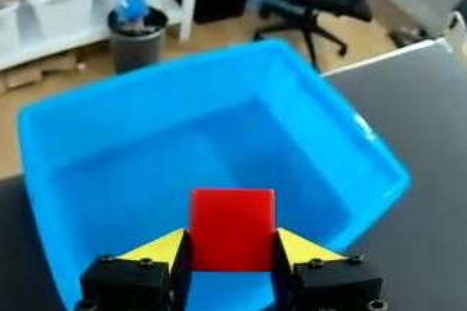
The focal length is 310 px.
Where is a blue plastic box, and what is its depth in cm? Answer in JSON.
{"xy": [104, 239], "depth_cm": 19.4}
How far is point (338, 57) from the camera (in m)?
1.729
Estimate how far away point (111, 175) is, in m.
0.225
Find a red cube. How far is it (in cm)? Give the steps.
Location: (233, 227)
Opposite edges: (189, 229), (275, 231)
Span in pixels = √((275 − 189)² + (231 − 229)²) = 86 px
Physical span ≈ 3.2 cm
Depth = focal length × physical span / span in pixels = 310 × 3.2 / 86 = 11.5 cm
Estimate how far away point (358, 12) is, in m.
1.270
